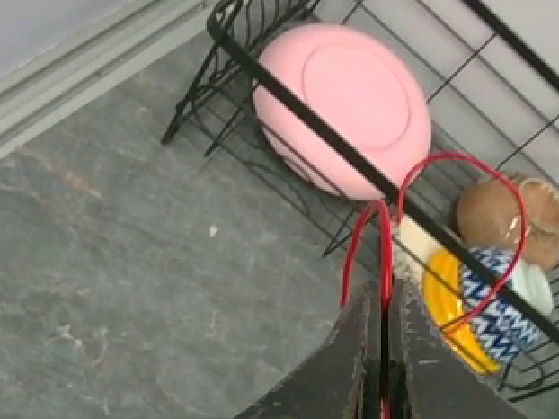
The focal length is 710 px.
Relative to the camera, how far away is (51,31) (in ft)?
2.11

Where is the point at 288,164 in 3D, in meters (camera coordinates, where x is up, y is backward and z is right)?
(0.042, -0.673, 0.010)

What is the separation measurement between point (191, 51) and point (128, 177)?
168mm

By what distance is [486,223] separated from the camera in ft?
2.27

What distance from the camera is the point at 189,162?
640mm

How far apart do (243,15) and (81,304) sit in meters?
0.37

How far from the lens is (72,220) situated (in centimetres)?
56.5

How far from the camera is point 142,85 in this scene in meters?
0.66

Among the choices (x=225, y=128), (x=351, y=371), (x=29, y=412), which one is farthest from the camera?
(x=225, y=128)

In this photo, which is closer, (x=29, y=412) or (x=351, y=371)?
(x=351, y=371)

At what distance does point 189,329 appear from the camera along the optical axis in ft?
1.84

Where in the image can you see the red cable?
(520, 202)

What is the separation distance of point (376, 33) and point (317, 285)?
1.053 feet

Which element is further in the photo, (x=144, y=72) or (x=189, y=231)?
(x=144, y=72)

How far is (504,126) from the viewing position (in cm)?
78.4

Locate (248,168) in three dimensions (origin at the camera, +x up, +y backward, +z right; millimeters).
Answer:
(38, -666, -26)

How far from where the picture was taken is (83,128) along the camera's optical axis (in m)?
0.61

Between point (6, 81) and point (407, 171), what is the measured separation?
1.170 ft
